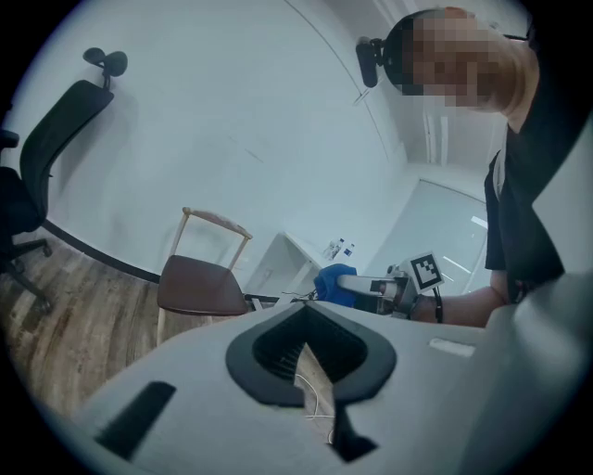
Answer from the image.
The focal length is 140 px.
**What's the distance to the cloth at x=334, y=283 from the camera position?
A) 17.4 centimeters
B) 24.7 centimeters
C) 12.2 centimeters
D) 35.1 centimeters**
B

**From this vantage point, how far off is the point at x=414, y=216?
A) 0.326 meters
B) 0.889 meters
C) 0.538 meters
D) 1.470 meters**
D

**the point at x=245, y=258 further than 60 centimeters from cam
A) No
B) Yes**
B

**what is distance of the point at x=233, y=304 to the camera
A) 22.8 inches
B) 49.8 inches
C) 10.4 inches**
A

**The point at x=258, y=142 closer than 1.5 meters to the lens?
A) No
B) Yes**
B

